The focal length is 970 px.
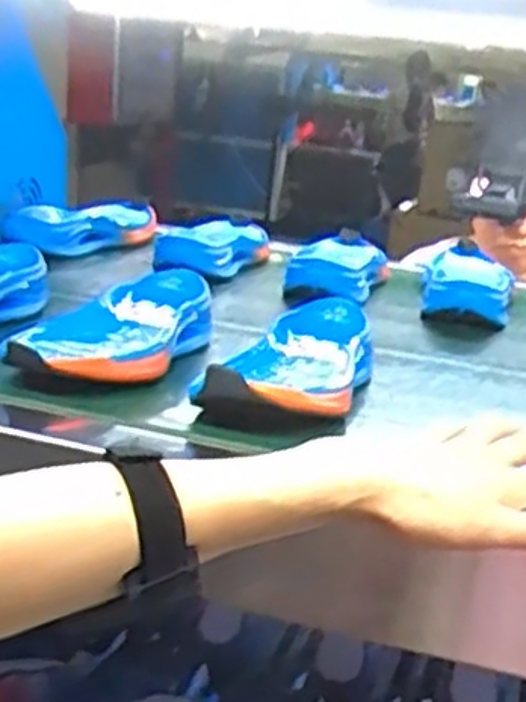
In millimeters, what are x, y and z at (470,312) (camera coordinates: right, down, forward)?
(186, -31, 885)

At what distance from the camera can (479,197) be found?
137.1 centimetres

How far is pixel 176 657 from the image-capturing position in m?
1.121

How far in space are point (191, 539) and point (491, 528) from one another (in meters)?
0.146

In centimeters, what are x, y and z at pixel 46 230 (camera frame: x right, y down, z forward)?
(-21.2, -11.3, 97.8)

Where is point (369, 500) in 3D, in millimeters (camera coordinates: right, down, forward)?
(50, 71, 450)

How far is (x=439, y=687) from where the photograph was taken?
95.3cm

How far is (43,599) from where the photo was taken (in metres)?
0.396

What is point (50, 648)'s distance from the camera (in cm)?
96.7

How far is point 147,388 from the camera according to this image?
2.119ft

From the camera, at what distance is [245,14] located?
113.3 centimetres

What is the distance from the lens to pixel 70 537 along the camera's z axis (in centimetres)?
38.4

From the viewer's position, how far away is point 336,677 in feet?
3.180
